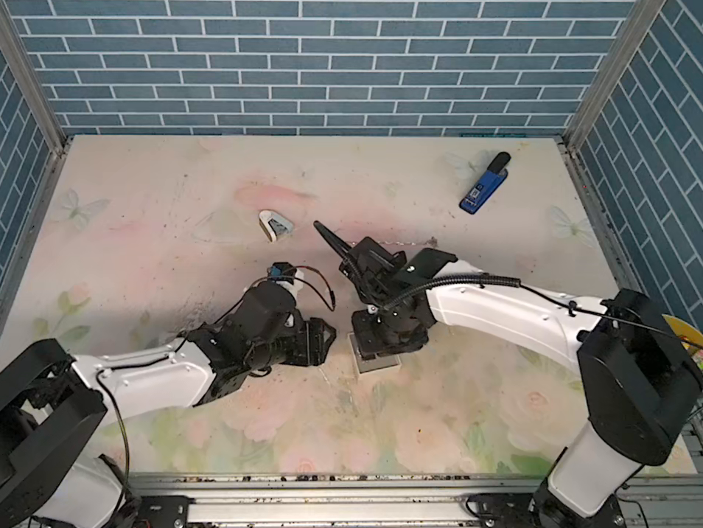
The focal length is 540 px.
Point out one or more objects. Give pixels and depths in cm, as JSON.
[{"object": "blue black stapler", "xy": [478, 195], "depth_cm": 110.2}]
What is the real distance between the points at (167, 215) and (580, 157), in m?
0.95
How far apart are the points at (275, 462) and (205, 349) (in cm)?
28.1
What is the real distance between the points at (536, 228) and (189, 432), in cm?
75.9
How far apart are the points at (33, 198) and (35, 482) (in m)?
0.86
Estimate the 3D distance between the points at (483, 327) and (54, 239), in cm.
83.3
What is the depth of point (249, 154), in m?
1.22
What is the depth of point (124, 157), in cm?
121.2
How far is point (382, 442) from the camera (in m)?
0.83
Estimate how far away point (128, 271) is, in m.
1.02
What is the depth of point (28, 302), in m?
0.98
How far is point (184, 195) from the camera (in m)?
1.14
